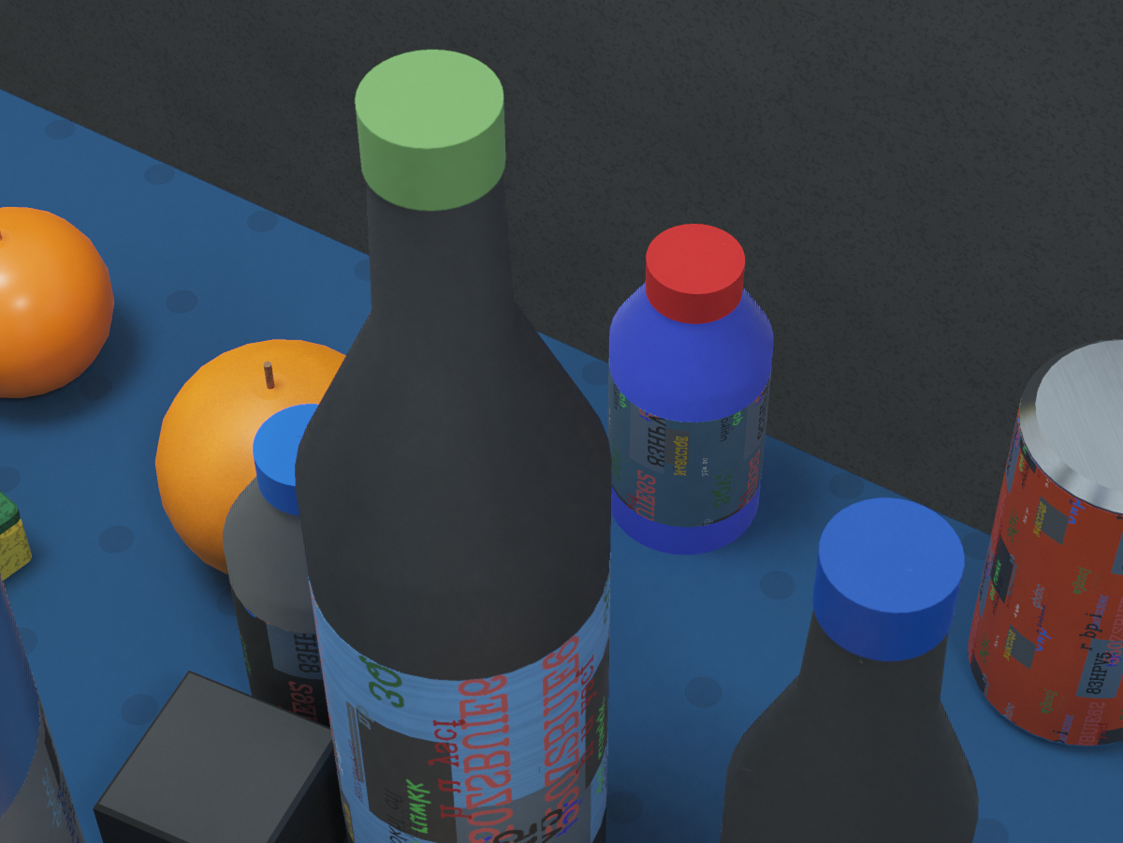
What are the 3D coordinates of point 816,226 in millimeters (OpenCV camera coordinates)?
(123, -94, 1107)

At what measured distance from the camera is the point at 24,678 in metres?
0.526

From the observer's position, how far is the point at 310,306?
84.3 cm

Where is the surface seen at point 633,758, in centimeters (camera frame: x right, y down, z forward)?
(2.2, 10.5, 71.6)

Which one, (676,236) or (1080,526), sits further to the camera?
(676,236)

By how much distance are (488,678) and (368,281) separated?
32.2 centimetres

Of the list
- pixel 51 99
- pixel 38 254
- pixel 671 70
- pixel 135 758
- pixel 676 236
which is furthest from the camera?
pixel 51 99

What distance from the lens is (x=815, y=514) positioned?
0.778 metres

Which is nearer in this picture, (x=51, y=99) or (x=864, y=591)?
(x=864, y=591)

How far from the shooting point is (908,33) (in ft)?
3.264

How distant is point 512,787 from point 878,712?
0.436 ft

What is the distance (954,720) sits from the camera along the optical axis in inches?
28.50

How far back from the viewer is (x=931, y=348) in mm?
1120

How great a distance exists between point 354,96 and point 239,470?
0.561 m

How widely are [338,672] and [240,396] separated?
0.161 metres

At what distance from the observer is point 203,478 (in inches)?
28.02

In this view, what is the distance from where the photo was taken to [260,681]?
689 mm
